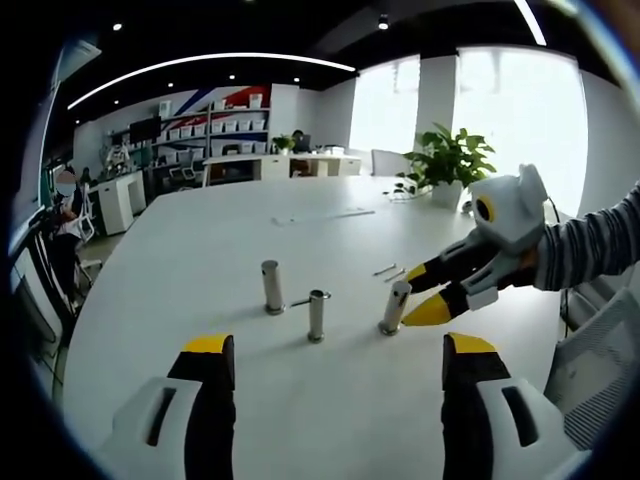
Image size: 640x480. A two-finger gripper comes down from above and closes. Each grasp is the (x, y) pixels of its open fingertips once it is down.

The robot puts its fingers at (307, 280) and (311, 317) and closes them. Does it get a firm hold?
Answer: No

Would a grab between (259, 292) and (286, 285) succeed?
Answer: Yes

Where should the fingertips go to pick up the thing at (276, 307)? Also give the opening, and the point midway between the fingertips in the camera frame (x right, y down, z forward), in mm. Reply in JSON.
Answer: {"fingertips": [[254, 288], [289, 285]], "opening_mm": 41, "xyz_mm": [-70, 49, 234]}

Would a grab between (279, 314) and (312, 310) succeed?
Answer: No

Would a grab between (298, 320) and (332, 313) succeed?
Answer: Yes

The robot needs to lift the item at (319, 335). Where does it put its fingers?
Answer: [[298, 316], [333, 317]]

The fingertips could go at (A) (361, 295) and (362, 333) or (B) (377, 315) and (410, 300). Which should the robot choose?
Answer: B

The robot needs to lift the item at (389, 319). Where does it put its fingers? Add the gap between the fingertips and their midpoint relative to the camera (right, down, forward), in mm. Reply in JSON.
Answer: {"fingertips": [[377, 302], [412, 313]], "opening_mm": 41, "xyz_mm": [67, 69, 216]}

